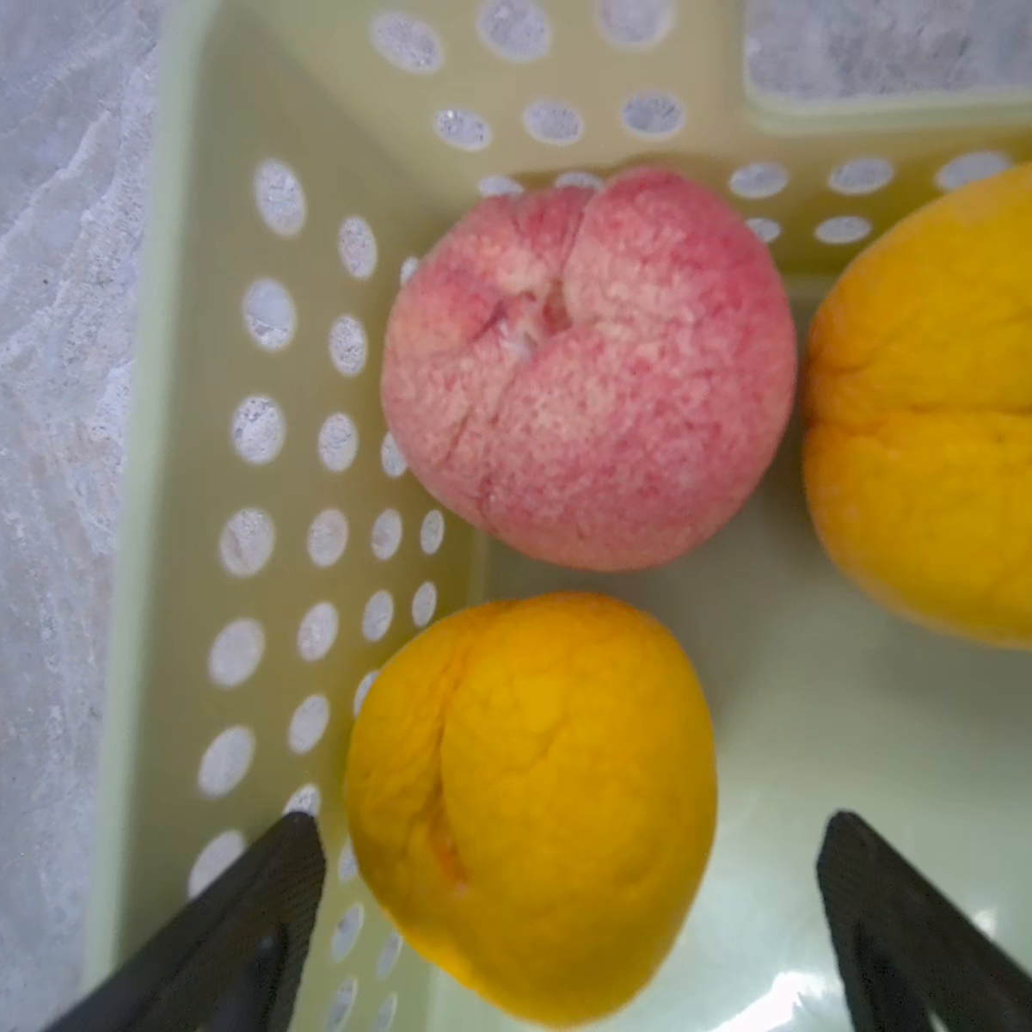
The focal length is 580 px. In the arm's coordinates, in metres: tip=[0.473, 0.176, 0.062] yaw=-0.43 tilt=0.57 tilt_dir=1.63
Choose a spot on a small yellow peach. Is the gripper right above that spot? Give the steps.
Small yellow peach: pixel (533, 805)
Going straight down, the gripper lands at: (579, 846)
Offset right in the picture ≈ -0.003 m
Offset up in the picture ≈ 0.012 m
Picture right, in the arm's axes = (cos(yaw), sin(yaw)) = (cos(-0.43), sin(-0.43)) = (0.909, -0.417)
Picture up, in the arm's axes = (-sin(yaw), cos(yaw)) = (0.417, 0.909)
Move = offset right × picture right + offset up × picture up = -0.003 × (0.909, -0.417) + 0.012 × (0.417, 0.909) = (0.002, 0.012) m
Goal = tip + move = (0.473, 0.176) + (0.002, 0.012) = (0.475, 0.188) m
Length of the move = √(0.002² + 0.012²) = 0.012 m
Lined up (within 0.02 m)? 0.012 < 0.02, so yes
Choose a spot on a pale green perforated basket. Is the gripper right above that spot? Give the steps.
Pale green perforated basket: pixel (286, 375)
Going straight down, the gripper lands at: (579, 846)
Offset right in the picture ≈ -0.040 m
Offset up in the picture ≈ 0.070 m
Picture right, in the arm's axes = (cos(yaw), sin(yaw)) = (cos(-0.43), sin(-0.43)) = (0.909, -0.417)
Picture up, in the arm's axes = (-sin(yaw), cos(yaw)) = (0.417, 0.909)
Move = offset right × picture right + offset up × picture up = -0.040 × (0.909, -0.417) + 0.070 × (0.417, 0.909) = (-0.007, 0.080) m
Goal = tip + move = (0.473, 0.176) + (-0.007, 0.080) = (0.466, 0.256) m
Length of the move = √((-0.007)² + 0.080²) = 0.080 m
Lined up (within 0.02 m)? 0.080 ≥ 0.02, so no
